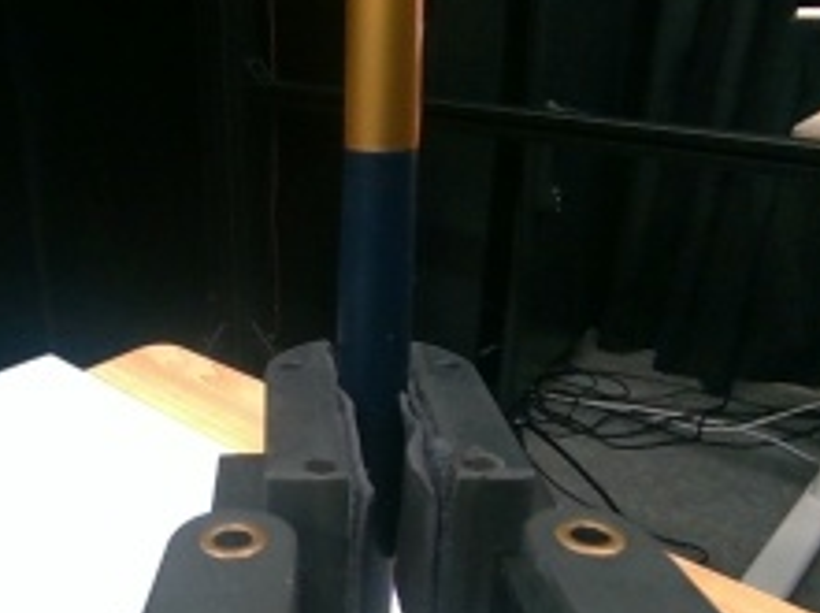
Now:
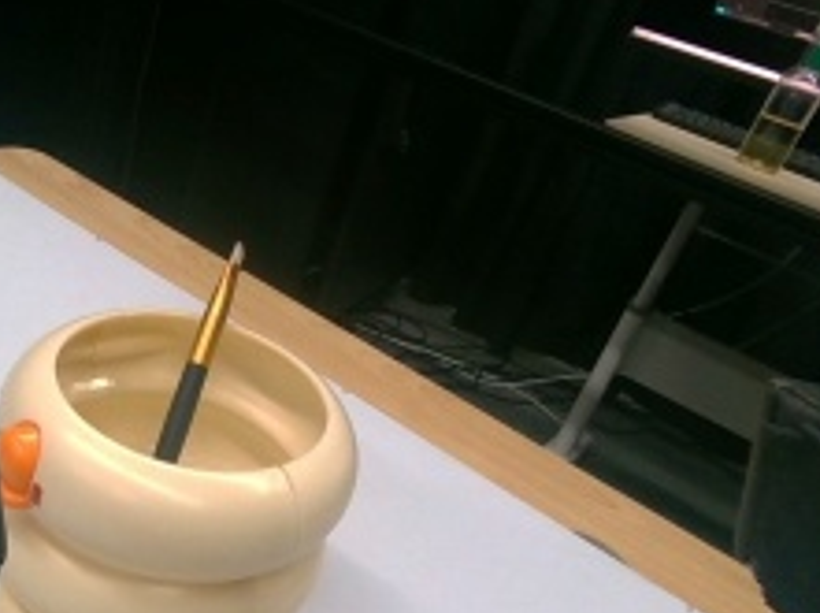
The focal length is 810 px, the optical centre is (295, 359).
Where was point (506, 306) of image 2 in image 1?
[714, 338]
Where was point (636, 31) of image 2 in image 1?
[801, 12]
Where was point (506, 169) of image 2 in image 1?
[678, 192]
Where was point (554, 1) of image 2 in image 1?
[690, 5]
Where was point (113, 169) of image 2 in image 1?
[264, 297]
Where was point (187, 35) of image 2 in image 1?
[309, 151]
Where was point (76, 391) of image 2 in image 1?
out of view
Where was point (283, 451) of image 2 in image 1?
out of view
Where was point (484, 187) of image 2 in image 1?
[657, 217]
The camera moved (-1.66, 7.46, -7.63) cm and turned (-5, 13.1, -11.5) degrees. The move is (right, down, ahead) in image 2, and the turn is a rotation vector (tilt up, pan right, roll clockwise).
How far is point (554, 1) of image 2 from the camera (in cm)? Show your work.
Same point in image 1: (690, 5)
Lens distortion: small
With the camera's turn undone = (690, 5) rotated by (5, -13.1, 11.5) degrees = (555, 19)
Parallax in y = 19 - 1 = 18 px
Pixels from centre = 19 - 359 = -340 px
Depth = (focal length * move down - pixels from centre * move ahead) / parallax = (810 * 7.46 - (-340) * (-7.63)) / 18 = (6042.6 - 2594.2) / 18 = 3448.4 / 18 = 191.6 cm
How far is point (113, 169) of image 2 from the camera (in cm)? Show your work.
Same point in image 1: (264, 297)
Lens distortion: small
With the camera's turn undone = (264, 297) rotated by (5, -13.1, 11.5) degrees = (94, 198)
Parallax in y = 198 - 169 = 29 px
Pixels from centre = 198 - 359 = -161 px
Depth = (focal length * move down - pixels from centre * move ahead) / parallax = (810 * 7.46 - (-161) * (-7.63)) / 29 = (6042.6 - 1228.43) / 29 = 4814.17 / 29 = 166.0 cm
